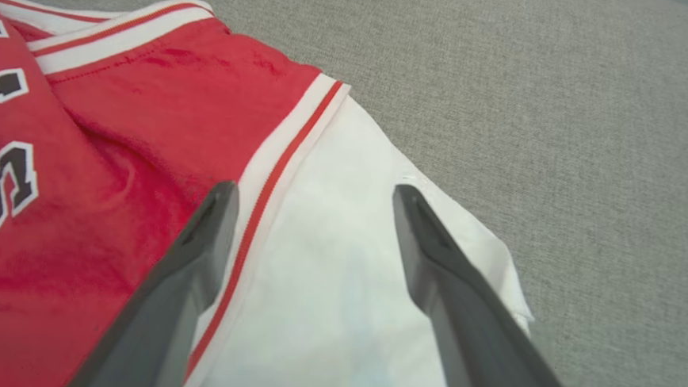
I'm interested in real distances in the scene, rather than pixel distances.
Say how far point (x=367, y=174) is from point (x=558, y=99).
12.3 centimeters.

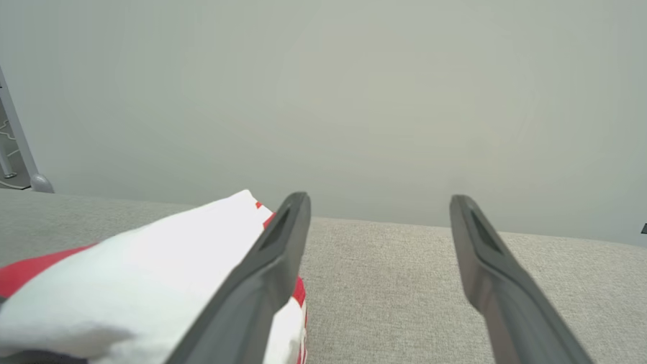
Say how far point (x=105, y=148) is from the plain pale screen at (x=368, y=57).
52.6 centimeters.

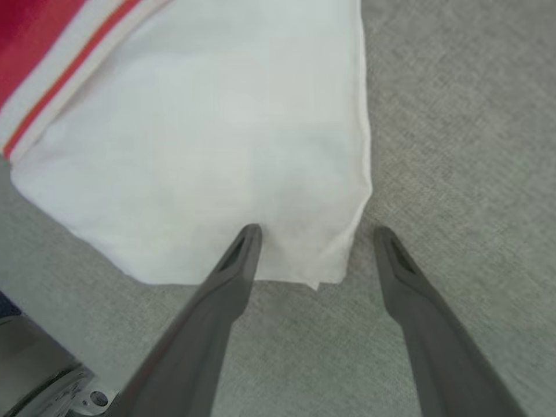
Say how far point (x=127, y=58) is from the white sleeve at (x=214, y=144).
4.1 centimeters.

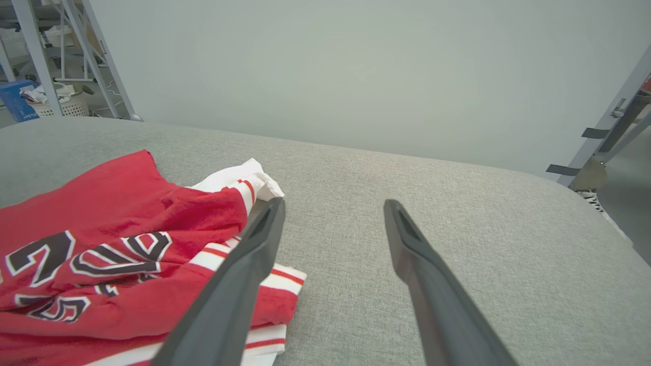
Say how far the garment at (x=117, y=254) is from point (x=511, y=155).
68.0 centimeters.

